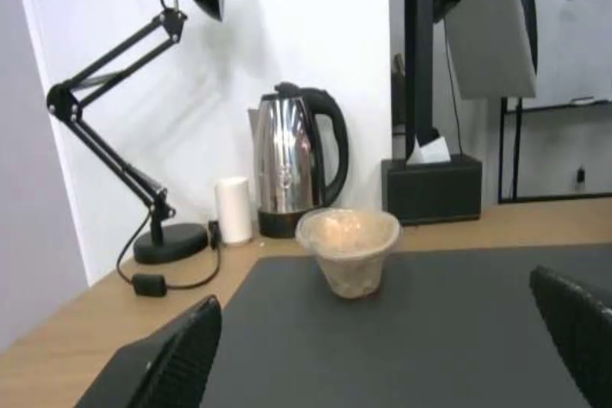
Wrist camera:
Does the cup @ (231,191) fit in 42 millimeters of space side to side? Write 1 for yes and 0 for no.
0
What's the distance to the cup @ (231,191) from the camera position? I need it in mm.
Depth: 727 millimeters.
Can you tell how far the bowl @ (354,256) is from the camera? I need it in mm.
Looks like 446 millimeters.
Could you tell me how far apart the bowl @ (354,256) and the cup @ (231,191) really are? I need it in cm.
roughly 37.7 centimeters
